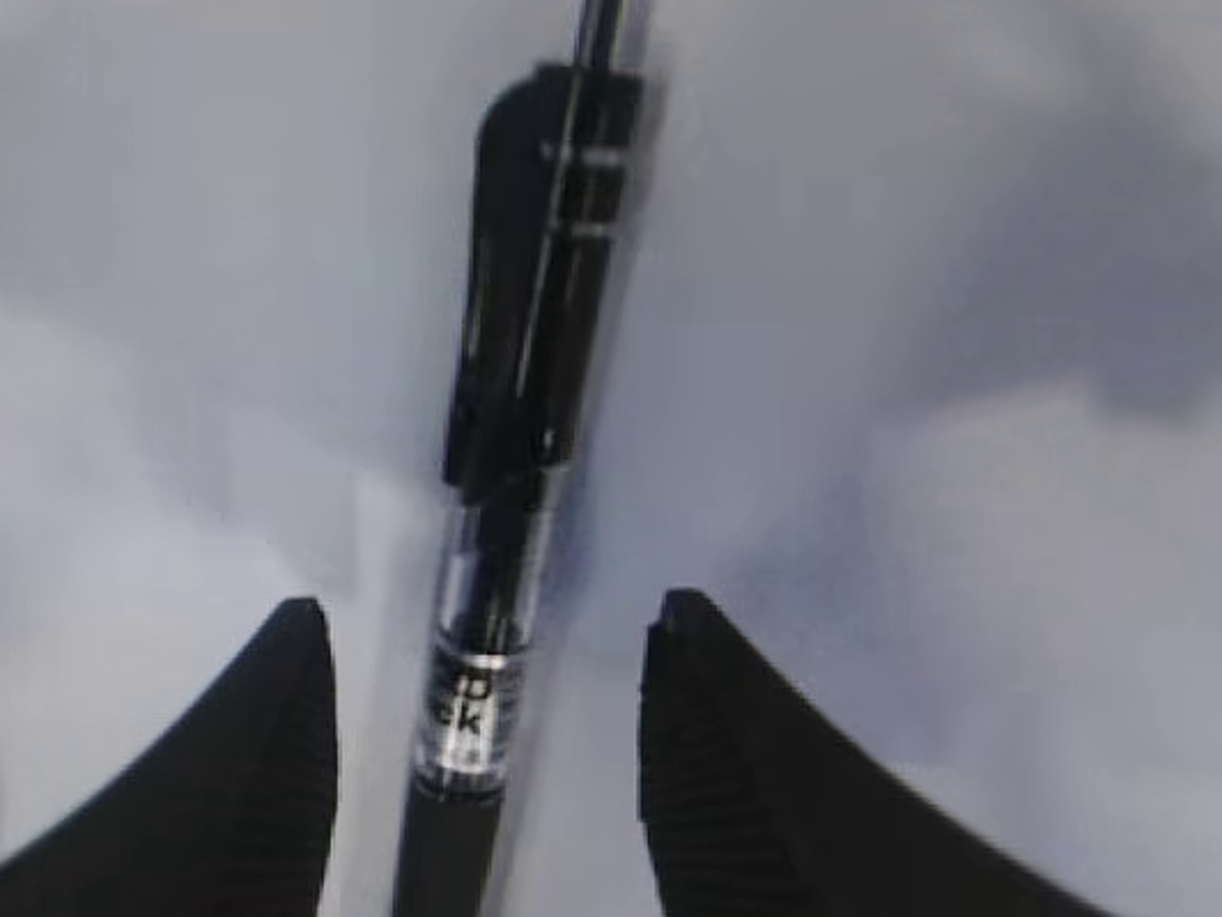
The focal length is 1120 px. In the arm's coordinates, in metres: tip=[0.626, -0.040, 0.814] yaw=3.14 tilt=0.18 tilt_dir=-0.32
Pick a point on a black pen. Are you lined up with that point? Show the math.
Black pen: at (524, 479)
Spot straight below the gripper: (489, 594)
Offset right in the picture ≈ 0.003 m
Offset up in the picture ≈ 0.014 m
Picture right, in the arm's axes = (cos(yaw), sin(yaw)) = (cos(3.14), sin(3.14)) = (-1.000, 0.002)
Picture up, in the arm's axes = (-sin(yaw), cos(yaw)) = (-0.002, -1.000)
Move = offset right · picture right + offset up · picture up = 0.003 · (-1.000, 0.002) + 0.014 · (-0.002, -1.000) = (-0.003, -0.014) m
Goal = tip + move = (0.626, -0.040) + (-0.003, -0.014) = (0.623, -0.054) m
Distance to move = √((-0.003)² + (-0.014)²) = 0.014 m
Lined up (within 0.02 m)? 0.014 < 0.02, so yes
